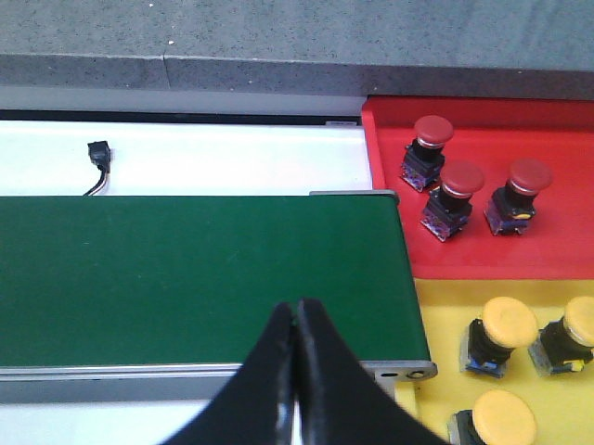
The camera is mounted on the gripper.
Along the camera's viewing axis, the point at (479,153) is 0.530 meters out.
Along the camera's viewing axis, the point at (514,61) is 0.490 meters out.
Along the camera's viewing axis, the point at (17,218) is 0.374 meters out.
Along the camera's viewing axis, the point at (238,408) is 0.069 meters out.
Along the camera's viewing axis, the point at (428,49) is 0.502 meters out.
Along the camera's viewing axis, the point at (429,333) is 0.392 meters out.
